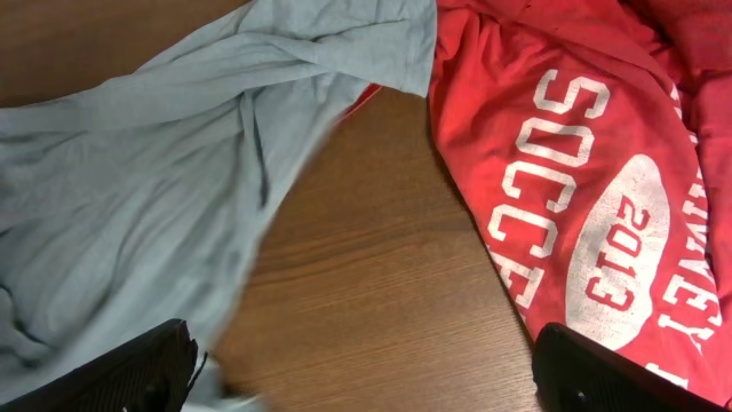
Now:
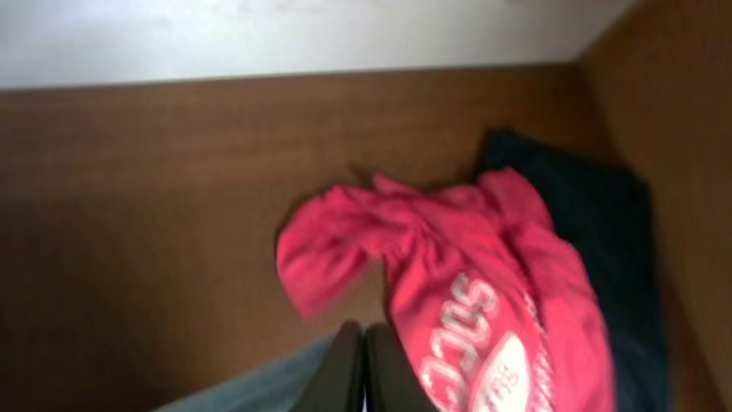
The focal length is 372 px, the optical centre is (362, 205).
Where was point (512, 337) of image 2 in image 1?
[639, 154]
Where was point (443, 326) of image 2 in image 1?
[519, 153]
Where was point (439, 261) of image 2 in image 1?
[508, 55]
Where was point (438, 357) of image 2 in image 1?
[513, 199]
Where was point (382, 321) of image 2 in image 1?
[428, 160]
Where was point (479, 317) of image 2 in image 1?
[579, 128]
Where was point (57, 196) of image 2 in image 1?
out of view
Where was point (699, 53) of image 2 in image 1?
out of view
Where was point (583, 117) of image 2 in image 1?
out of view
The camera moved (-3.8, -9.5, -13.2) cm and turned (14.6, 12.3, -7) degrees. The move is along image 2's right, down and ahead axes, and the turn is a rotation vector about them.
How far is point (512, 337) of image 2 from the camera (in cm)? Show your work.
In image 1: (639, 154)
Lens distortion: small
Corrected for the turn = (639, 154) rotated by (-14.6, -12.3, 7) degrees = (530, 276)
Disparity in y = 276 - 337 = -61 px
Pixels from centre = 276 - 205 = 71 px
Depth = (focal length * move down - pixels from centre * move ahead) / disparity = (372 * (-9.5) - 71 * (-13.2)) / (-61) = (-3534 - (-937.2)) / (-61) = -2596.8 / (-61) = 42.6 cm
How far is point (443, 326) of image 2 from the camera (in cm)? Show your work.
In image 1: (519, 153)
Lens distortion: small
Corrected for the turn = (519, 153) rotated by (-14.6, -12.3, 7) degrees = (431, 262)
Disparity in y = 262 - 326 = -64 px
Pixels from centre = 262 - 205 = 57 px
Depth = (focal length * move down - pixels from centre * move ahead) / disparity = (372 * (-9.5) - 57 * (-13.2)) / (-64) = (-3534 - (-752.4)) / (-64) = -2781.6 / (-64) = 43.5 cm
